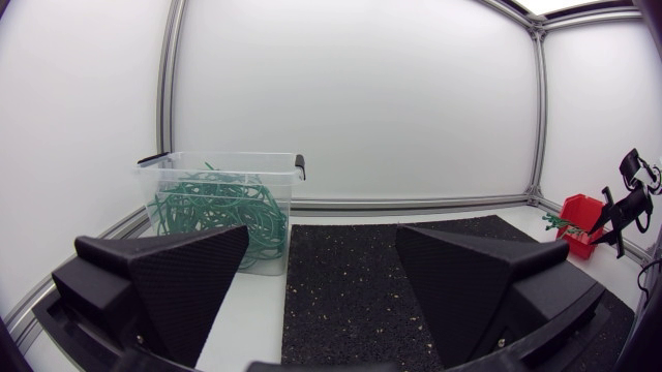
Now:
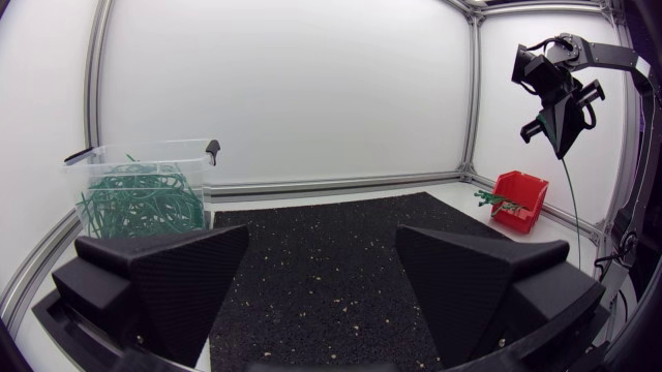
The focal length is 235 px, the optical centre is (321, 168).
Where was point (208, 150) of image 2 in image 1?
[297, 164]
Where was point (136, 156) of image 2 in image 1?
[215, 165]
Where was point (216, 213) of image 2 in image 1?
[293, 226]
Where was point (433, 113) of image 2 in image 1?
[505, 133]
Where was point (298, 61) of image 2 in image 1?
[377, 79]
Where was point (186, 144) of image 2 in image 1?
[271, 157]
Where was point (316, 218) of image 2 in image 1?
[392, 237]
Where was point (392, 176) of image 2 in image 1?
[464, 198]
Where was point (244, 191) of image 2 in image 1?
[321, 206]
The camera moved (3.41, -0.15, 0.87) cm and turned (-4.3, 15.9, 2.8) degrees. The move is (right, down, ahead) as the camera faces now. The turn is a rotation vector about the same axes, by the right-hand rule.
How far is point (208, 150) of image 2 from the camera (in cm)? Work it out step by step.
In image 1: (297, 164)
Lens distortion: too large to triangulate
Depth by eye ≈ 30.5 cm
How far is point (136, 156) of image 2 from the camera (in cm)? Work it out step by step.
In image 1: (215, 165)
Lens distortion: too large to triangulate
Depth by eye ≈ 36.8 cm
